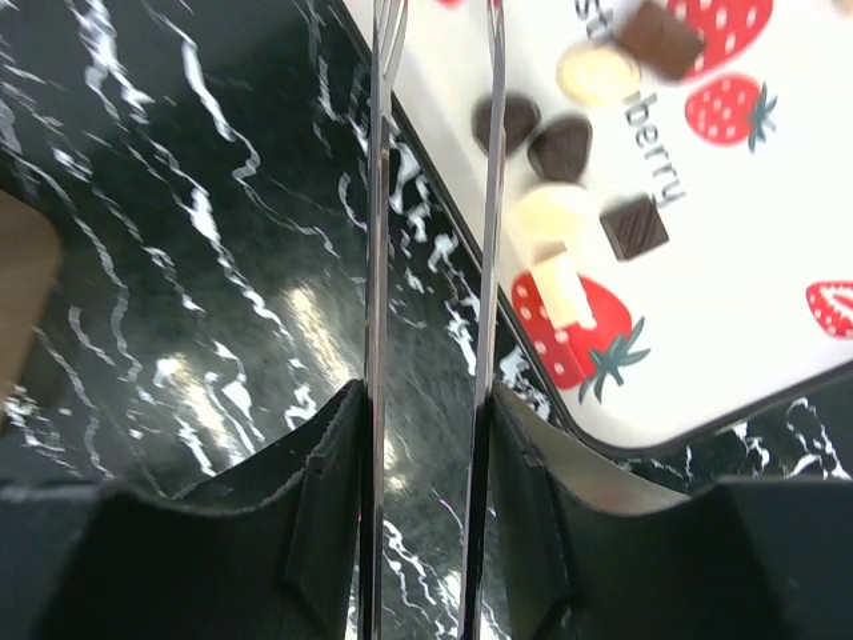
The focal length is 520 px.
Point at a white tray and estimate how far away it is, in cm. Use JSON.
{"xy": [760, 223], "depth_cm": 26.4}
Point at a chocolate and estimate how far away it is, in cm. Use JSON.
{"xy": [632, 226], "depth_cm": 26.0}
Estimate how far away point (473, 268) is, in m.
0.29
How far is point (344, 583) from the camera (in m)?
0.11
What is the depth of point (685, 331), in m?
0.28
